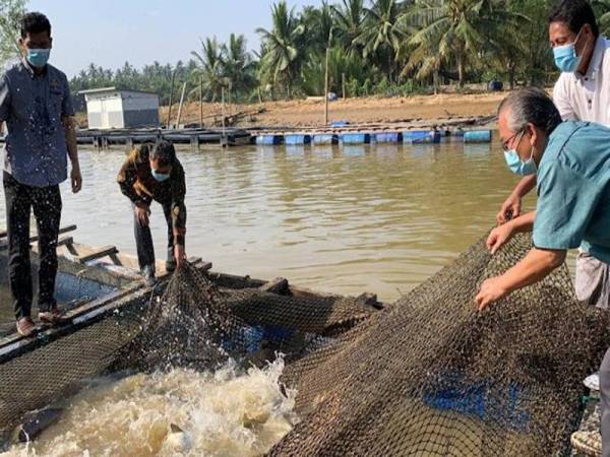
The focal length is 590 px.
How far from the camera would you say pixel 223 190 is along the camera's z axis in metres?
15.8

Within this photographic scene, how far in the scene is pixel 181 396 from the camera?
4133mm

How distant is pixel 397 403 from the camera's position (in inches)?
107

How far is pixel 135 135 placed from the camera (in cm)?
3144

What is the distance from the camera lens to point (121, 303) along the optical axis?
4.59m

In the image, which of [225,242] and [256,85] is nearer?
[225,242]

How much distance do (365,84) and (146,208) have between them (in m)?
31.0

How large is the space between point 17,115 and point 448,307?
3052 mm

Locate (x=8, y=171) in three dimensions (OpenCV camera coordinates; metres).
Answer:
(-2.01, -0.39, 4.04)

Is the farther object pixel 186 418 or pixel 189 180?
pixel 189 180

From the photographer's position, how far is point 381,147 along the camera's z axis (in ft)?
74.0

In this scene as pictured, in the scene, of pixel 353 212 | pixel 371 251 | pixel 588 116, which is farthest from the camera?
pixel 353 212

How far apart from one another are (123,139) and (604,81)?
101 feet

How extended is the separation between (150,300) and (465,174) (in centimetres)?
1202

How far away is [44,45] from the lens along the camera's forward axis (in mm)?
3865

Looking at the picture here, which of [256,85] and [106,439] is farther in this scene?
[256,85]

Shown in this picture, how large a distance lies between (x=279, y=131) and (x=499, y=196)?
18390mm

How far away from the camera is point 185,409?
3.91 meters

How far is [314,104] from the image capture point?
35156 millimetres

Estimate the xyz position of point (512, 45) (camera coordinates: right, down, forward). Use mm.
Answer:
(9877, -8718, 28219)

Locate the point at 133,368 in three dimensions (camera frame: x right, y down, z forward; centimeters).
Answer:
(-130, 106, 452)

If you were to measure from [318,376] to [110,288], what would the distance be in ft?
9.66

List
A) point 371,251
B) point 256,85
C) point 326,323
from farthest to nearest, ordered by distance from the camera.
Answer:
point 256,85 > point 371,251 > point 326,323
